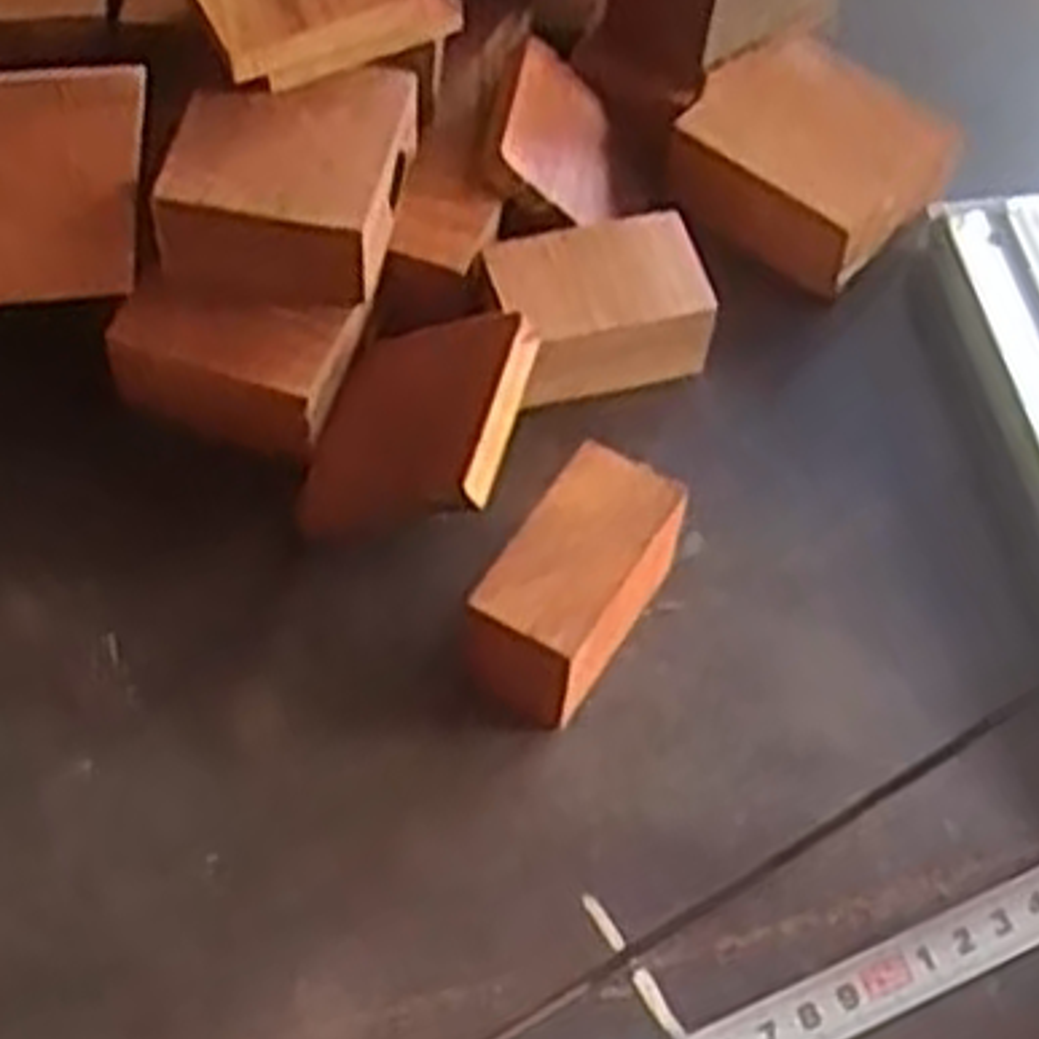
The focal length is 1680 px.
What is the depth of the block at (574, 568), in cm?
39.7
